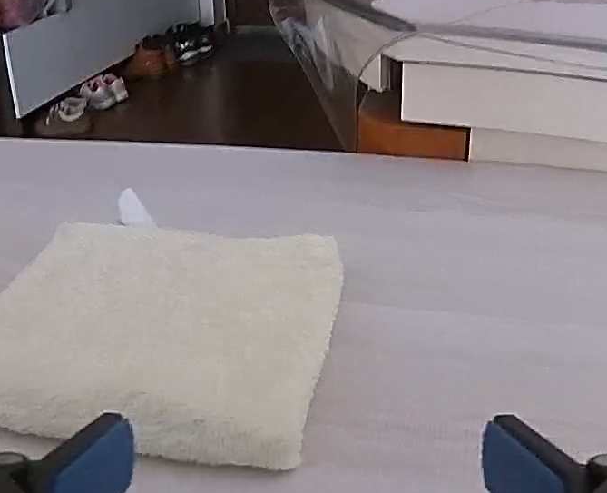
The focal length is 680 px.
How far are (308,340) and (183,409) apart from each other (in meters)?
0.06

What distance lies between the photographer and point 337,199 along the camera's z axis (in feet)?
1.30

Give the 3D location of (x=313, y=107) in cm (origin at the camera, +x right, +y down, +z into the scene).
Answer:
(3.8, -52.8, 253.1)

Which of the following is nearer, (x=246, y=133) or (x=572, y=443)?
(x=572, y=443)

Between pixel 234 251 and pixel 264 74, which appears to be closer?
pixel 234 251

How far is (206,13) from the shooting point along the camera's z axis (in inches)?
141.02

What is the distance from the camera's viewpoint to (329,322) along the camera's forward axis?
26.4 cm

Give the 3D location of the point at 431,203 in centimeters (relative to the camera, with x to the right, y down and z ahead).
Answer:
(7.5, -2.5, 39.0)

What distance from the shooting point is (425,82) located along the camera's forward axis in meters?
0.41

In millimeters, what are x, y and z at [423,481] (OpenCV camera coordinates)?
(39, 77, 210)

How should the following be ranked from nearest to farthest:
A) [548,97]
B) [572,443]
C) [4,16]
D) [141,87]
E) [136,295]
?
[572,443], [136,295], [548,97], [4,16], [141,87]

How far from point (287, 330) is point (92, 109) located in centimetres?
254.1

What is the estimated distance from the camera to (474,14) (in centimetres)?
42.4

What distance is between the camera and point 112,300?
283 millimetres

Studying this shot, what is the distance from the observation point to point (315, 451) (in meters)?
0.23

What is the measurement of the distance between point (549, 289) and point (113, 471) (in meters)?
0.25

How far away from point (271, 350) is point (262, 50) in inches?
129.13

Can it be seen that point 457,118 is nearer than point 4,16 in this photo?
Yes

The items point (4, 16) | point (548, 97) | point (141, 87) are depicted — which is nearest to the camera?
point (548, 97)

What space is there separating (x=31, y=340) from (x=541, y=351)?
211 millimetres

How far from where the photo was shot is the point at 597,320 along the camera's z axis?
283mm

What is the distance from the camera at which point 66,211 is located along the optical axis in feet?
1.30

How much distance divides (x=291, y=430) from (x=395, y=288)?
0.377ft
